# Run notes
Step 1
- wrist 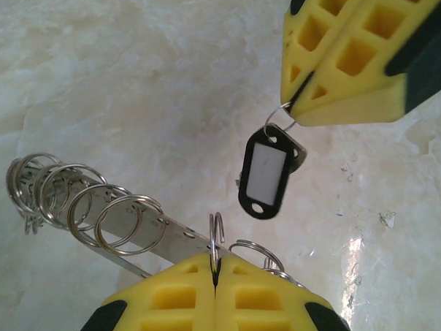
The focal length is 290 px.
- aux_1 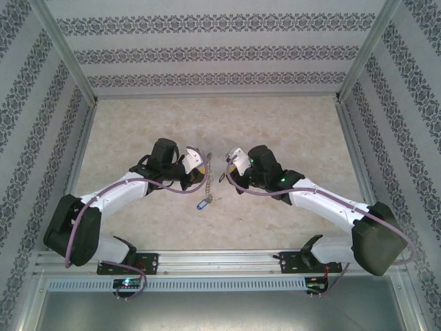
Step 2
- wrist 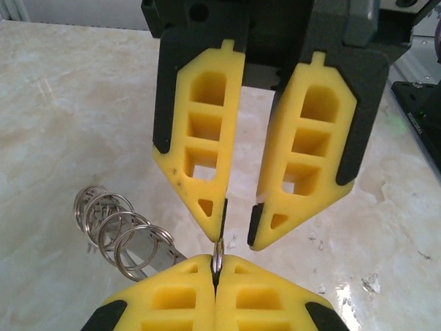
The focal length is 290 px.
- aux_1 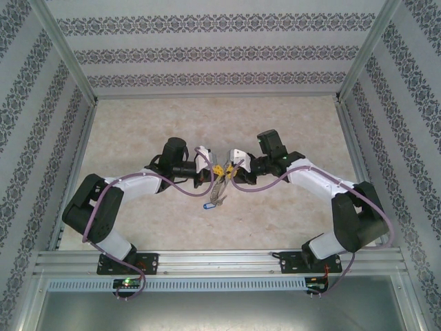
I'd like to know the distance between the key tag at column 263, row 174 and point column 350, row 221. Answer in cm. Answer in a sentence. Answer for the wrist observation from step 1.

The actual distance between the key tag at column 263, row 174 and point column 350, row 221 is close to 15.0 centimetres.

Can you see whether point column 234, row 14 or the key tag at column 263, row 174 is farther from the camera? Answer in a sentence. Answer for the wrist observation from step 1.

Of point column 234, row 14 and the key tag at column 263, row 174, the one with the larger depth is point column 234, row 14.

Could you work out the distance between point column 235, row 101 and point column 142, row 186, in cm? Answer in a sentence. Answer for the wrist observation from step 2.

Measured point to point, point column 235, row 101 and point column 142, row 186 are 21.9 centimetres apart.

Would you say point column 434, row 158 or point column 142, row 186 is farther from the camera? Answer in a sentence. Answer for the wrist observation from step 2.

Measured from the camera, the farther of point column 434, row 158 and point column 142, row 186 is point column 434, row 158.

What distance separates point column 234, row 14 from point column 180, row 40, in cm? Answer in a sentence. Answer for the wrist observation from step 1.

The distance of point column 234, row 14 from point column 180, row 40 is about 9.1 centimetres.

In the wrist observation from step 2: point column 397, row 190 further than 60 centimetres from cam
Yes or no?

no

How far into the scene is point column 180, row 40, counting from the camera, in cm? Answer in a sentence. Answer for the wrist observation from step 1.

The range from the camera to point column 180, row 40 is 34.5 centimetres.

